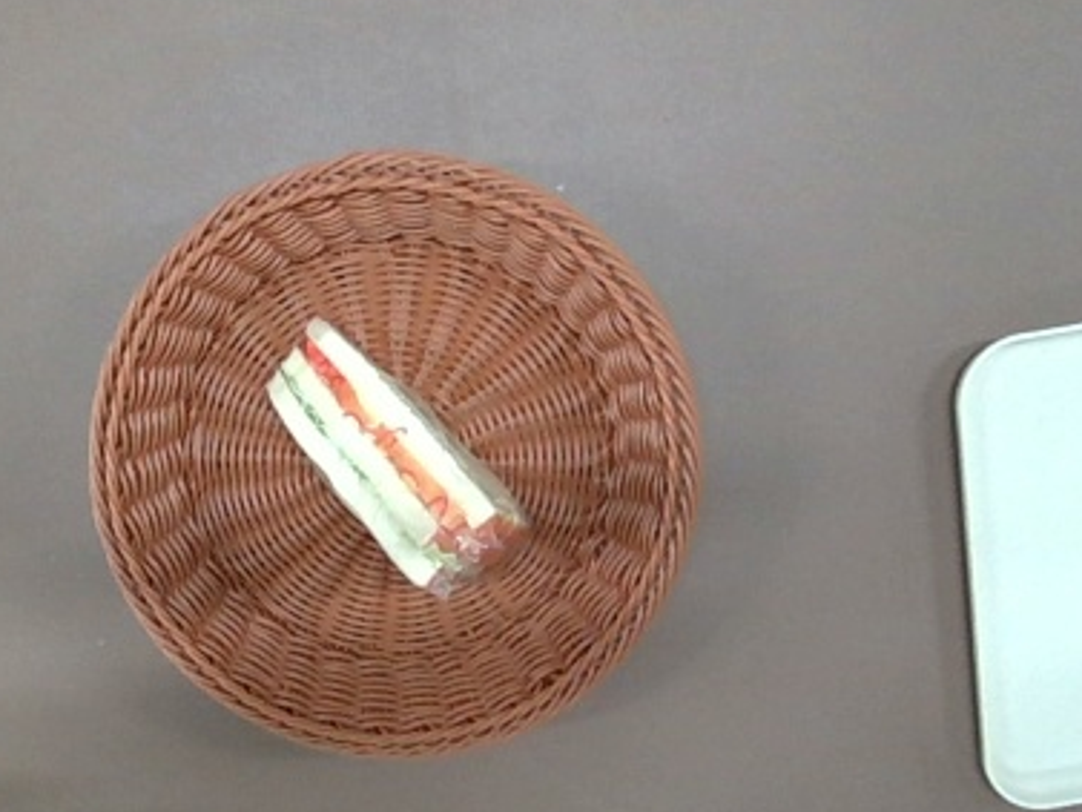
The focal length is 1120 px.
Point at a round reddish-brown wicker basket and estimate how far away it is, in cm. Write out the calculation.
Position in the image: (469, 282)
Edges: (93, 453), (698, 453)
Size in the image = 698 − 93 = 605 px
True size ≈ 28.9 cm
Depth = focal length × true size ÷ size in the image = 1120 × 28.9 ÷ 605 = 53.5 cm
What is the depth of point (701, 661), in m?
0.610
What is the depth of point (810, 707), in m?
0.616
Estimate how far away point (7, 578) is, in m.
0.603
